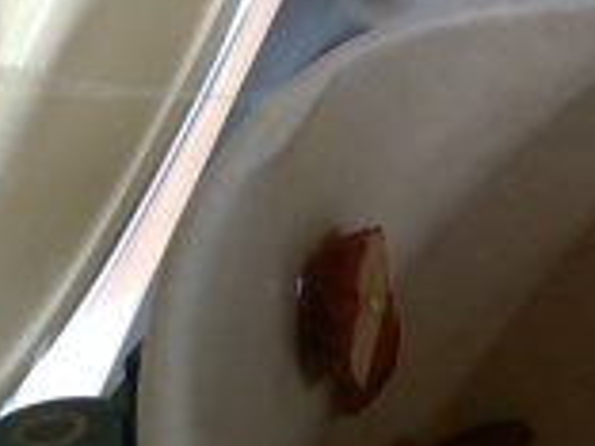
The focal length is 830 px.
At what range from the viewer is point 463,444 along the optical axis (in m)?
0.139

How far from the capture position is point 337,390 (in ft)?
0.329

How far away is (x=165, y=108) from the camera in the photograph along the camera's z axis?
154 mm

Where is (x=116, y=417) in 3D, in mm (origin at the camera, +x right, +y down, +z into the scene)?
(-15, 16, 75)

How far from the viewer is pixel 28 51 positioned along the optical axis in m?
0.153

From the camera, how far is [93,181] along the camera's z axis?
0.153 meters

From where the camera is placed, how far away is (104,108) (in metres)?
0.155

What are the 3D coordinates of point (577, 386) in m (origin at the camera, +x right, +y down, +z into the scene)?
(0.047, 0.028, 0.134)

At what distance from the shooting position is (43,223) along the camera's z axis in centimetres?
15.2

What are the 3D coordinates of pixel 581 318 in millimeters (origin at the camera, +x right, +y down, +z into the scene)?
(45, 15, 126)

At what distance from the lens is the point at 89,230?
0.499ft

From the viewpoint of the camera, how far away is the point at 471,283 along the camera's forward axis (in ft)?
0.389
